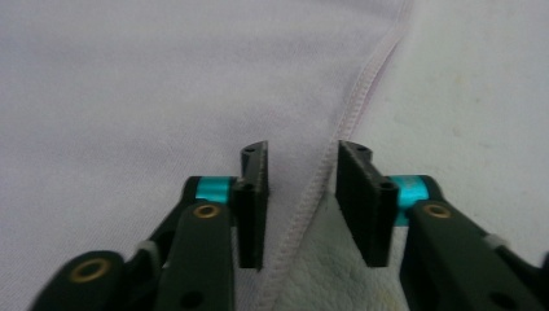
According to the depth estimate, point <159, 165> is 11.8 cm from the camera.
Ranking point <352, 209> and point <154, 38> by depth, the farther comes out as point <154, 38>.
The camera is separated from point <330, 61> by 14.3 cm.
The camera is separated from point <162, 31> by 16.3 cm.
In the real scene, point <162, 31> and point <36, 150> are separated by 9.0 cm, point to point.
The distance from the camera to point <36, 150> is 13.0 cm.
